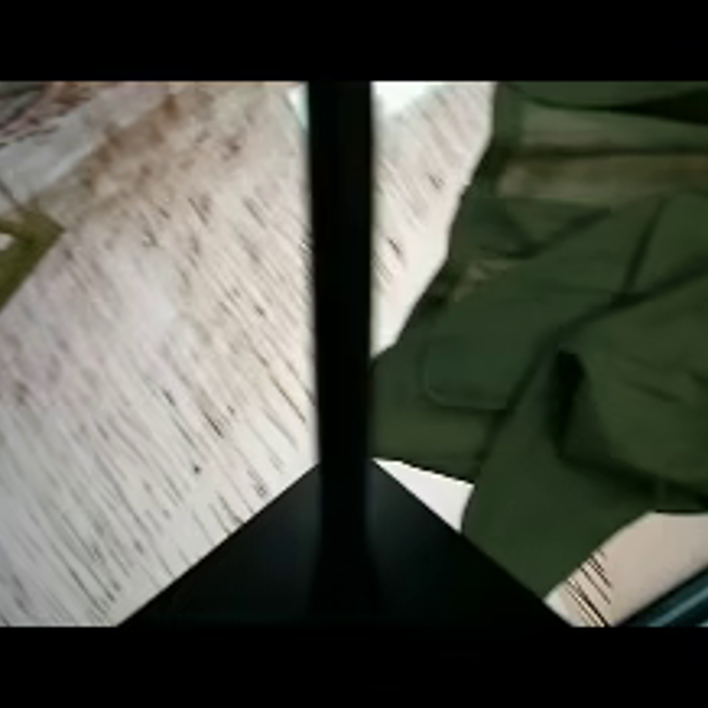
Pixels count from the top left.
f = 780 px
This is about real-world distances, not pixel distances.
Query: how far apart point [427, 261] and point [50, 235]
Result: 0.245 m.
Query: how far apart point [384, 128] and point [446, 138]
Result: 0.039 m.
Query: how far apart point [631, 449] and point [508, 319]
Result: 0.108 m.
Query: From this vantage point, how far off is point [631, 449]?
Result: 0.479 m.
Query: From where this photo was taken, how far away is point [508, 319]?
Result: 0.486 m.
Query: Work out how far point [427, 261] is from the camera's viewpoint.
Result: 0.491 m.
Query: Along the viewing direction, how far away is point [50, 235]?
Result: 0.504 m.
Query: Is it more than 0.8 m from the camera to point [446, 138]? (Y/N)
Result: N.
